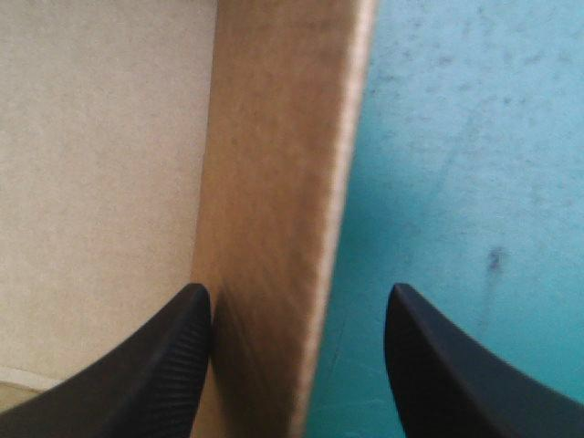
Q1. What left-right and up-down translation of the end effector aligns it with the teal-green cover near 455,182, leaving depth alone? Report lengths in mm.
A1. Right: 59 millimeters and up: 20 millimeters.

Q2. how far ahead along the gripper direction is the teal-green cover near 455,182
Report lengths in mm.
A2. 55 millimeters.

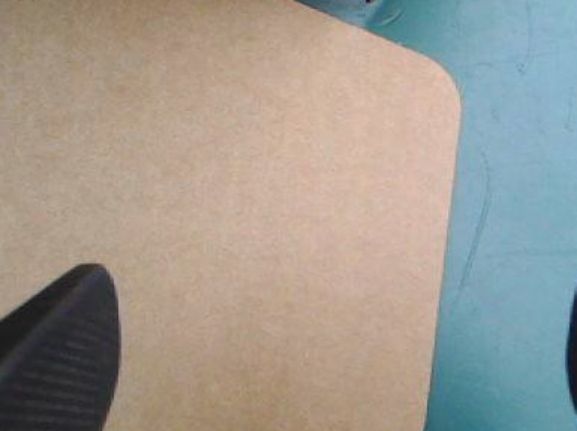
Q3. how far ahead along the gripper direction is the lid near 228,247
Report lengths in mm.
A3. 91 millimeters.

